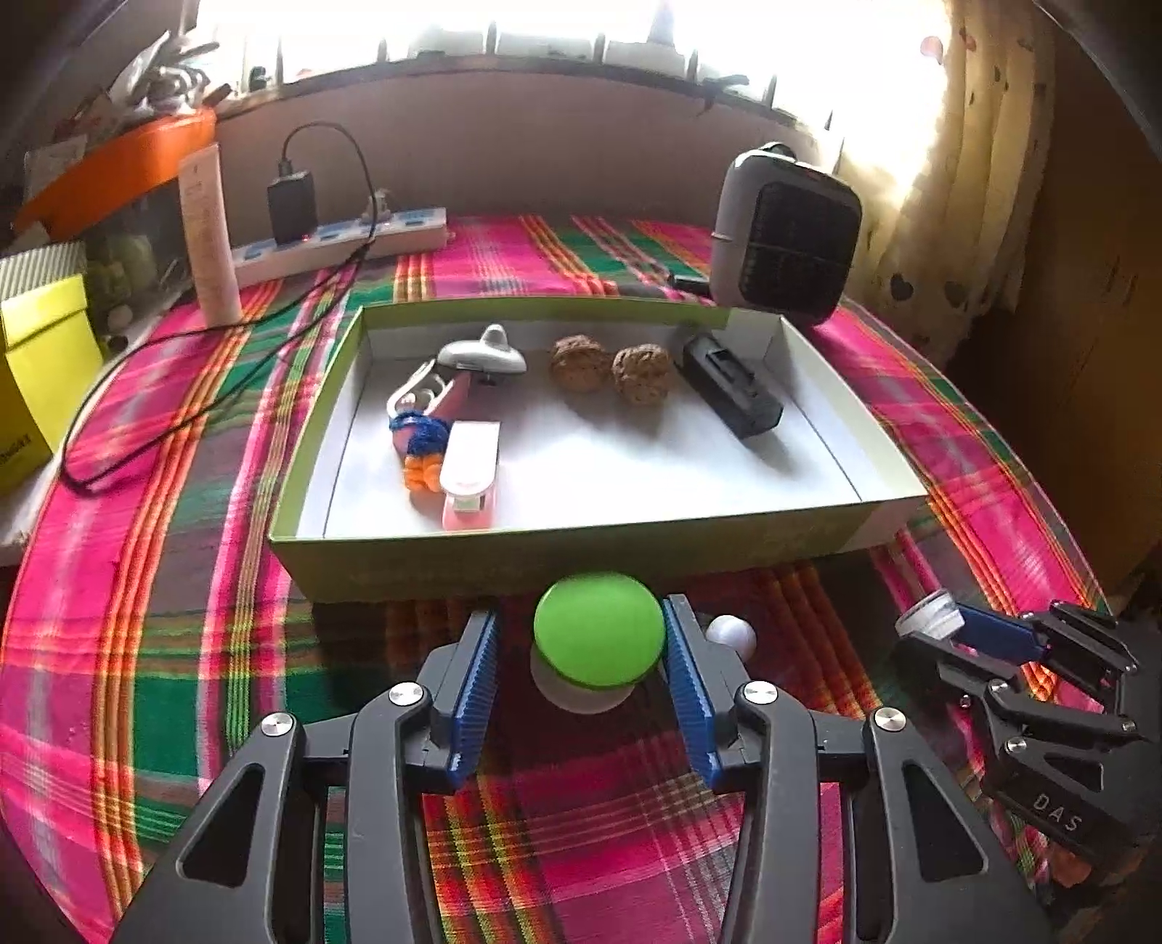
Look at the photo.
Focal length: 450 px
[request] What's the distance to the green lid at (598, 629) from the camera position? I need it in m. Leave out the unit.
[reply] 0.105
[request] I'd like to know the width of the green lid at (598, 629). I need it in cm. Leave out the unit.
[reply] 3.2
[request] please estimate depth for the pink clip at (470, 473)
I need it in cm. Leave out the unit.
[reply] 14.0
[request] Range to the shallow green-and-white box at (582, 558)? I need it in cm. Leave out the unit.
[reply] 12.8
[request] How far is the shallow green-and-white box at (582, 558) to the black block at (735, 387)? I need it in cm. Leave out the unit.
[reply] 12.8
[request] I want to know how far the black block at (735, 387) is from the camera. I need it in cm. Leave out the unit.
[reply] 20.5
